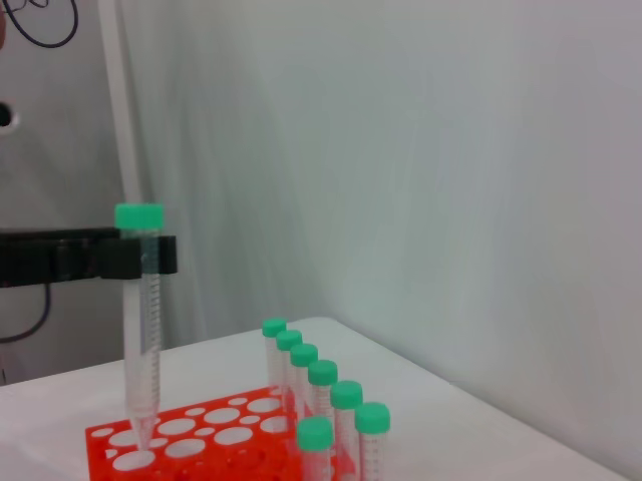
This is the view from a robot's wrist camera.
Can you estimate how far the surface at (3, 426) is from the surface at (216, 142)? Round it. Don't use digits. sixty-eight centimetres
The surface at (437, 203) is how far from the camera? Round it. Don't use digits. sixty-three centimetres
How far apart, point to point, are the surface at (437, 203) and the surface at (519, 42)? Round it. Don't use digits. eighteen centimetres
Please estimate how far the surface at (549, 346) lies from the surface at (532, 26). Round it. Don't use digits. twenty-seven centimetres
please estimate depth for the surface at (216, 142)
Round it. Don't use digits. one hundred fifteen centimetres
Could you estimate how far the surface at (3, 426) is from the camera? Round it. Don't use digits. fifty-eight centimetres
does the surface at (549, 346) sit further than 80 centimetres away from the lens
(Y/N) N
